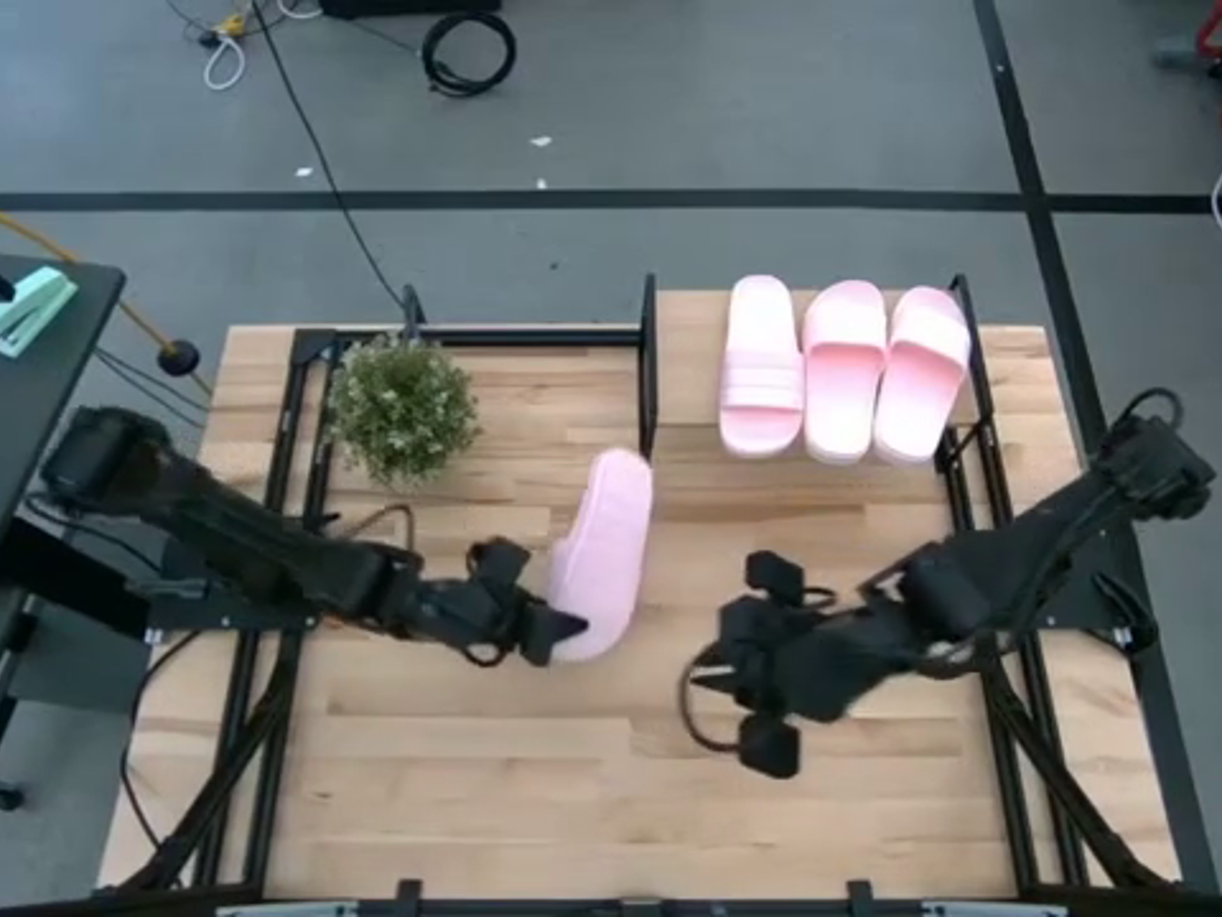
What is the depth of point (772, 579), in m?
0.705
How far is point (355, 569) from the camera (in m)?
0.759
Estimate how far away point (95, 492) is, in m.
0.674
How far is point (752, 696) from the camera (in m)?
0.671
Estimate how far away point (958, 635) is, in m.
0.578
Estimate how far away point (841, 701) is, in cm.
54.5
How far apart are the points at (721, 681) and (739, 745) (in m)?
0.074
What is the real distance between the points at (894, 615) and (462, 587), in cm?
37.3
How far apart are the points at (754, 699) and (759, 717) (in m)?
0.033
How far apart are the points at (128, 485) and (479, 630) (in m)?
0.341
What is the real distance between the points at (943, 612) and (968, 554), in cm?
4.7
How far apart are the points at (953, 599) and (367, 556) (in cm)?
51.4
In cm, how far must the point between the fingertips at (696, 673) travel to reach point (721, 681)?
4.5
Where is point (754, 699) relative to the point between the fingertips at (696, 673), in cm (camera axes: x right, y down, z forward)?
4.3, 0.2, -7.2
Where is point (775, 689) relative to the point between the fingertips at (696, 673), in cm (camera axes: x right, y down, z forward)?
5.9, -0.7, -7.5
